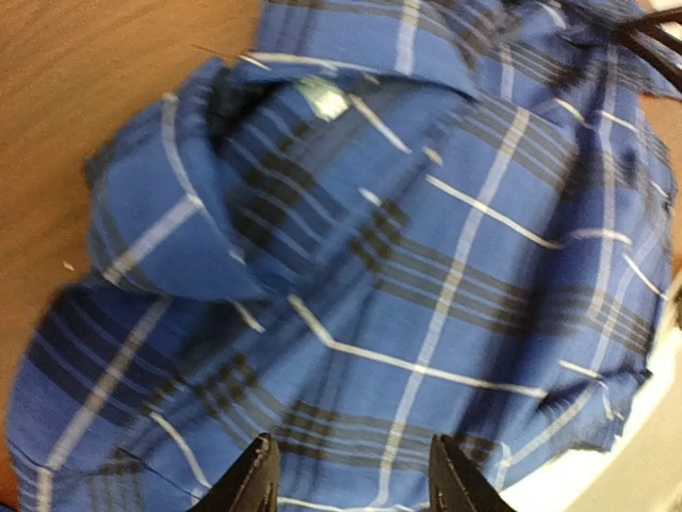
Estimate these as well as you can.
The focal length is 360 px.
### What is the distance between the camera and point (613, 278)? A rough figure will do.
23 cm

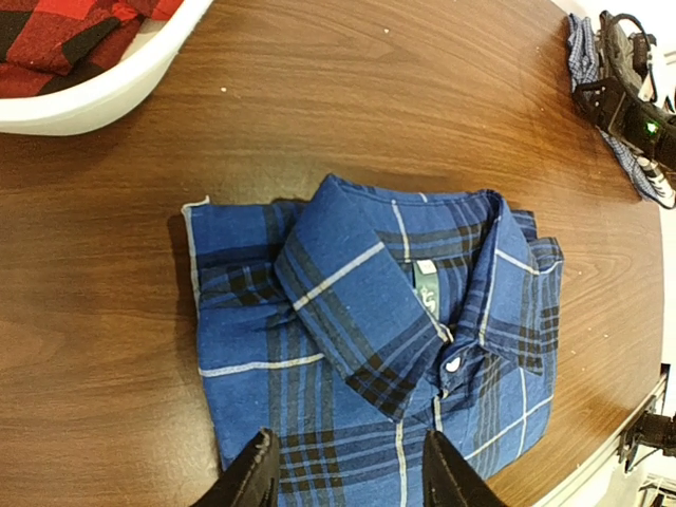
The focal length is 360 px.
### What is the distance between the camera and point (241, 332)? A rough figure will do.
15 cm

